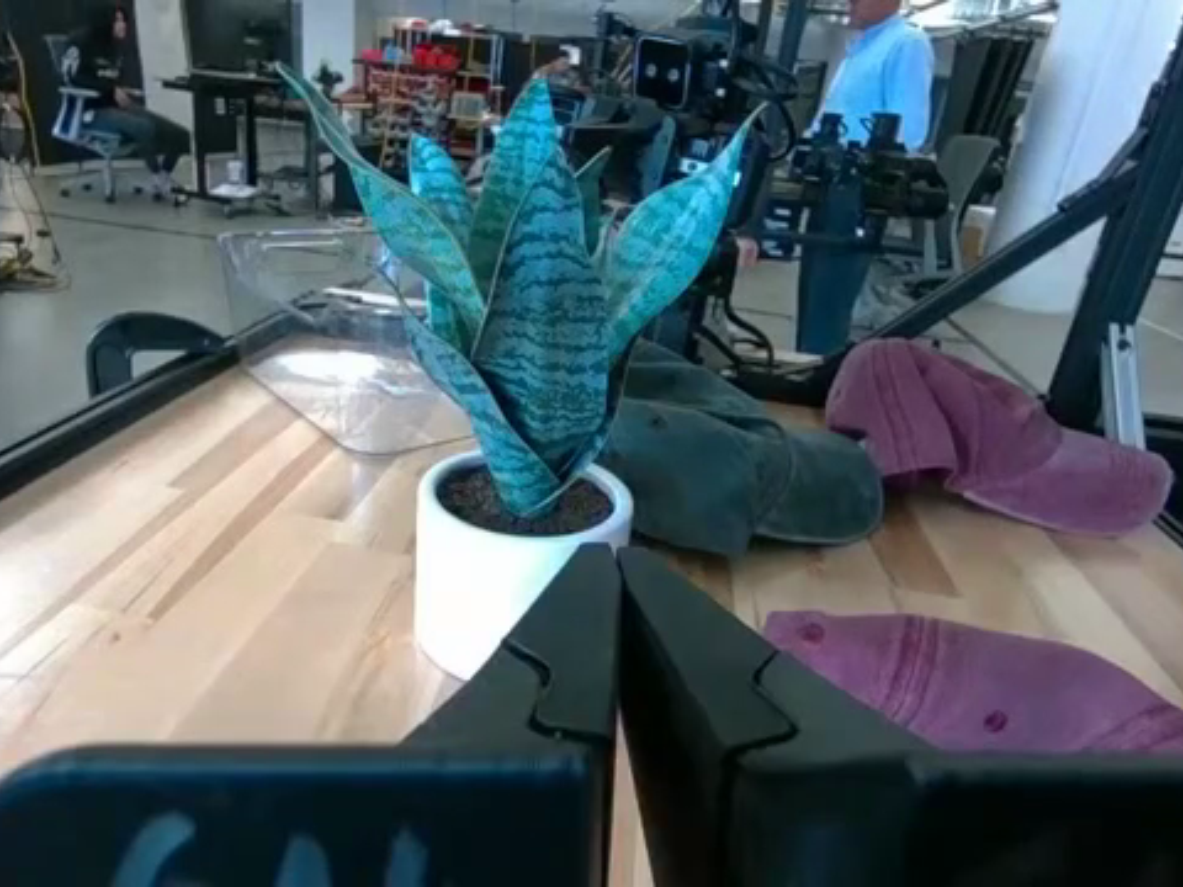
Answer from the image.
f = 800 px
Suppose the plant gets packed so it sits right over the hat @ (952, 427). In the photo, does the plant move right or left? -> Right
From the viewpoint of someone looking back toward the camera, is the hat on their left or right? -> Left
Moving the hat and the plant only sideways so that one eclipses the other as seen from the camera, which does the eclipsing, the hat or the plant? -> The plant
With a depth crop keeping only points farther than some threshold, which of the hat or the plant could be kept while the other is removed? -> The hat
